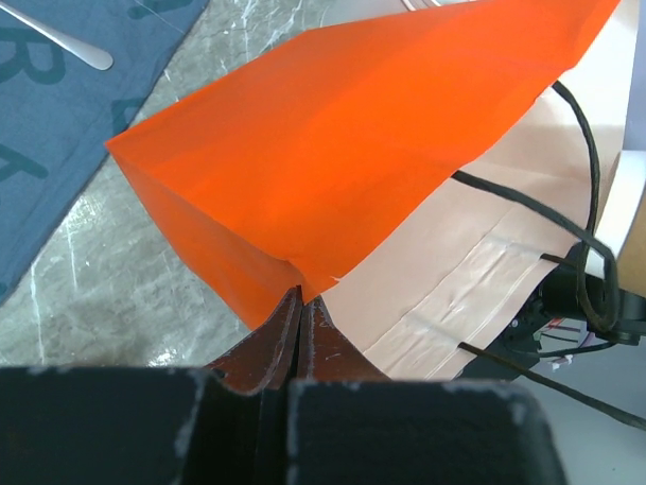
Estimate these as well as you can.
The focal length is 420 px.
How much farther than the spot at 560,33 is the spot at 133,119 from the camera?
6.8 inches

Find the distance between the spot at 264,123 and the spot at 23,302.
10.3 inches

Report the depth value at the spot at 432,27.
9.1 inches

